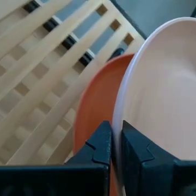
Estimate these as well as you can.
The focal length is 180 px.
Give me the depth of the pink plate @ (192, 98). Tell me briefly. In this image, the depth of the pink plate @ (192, 98) is roughly 0.169 metres.
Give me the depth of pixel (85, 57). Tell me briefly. In this image, the depth of pixel (85, 57) is roughly 0.223 metres.
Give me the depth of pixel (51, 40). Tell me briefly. In this image, the depth of pixel (51, 40) is roughly 0.193 metres.
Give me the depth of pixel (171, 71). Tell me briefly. In this image, the depth of pixel (171, 71) is roughly 0.156 metres.
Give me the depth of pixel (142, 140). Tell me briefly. In this image, the depth of pixel (142, 140) is roughly 0.078 metres.
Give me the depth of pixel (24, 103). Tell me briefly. In this image, the depth of pixel (24, 103) is roughly 0.166 metres.
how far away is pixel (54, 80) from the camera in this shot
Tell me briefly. In this image, the depth of pixel (54, 80) is roughly 0.185 metres.
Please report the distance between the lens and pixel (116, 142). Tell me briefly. The estimated depth of pixel (116, 142) from the camera is 0.091 metres.
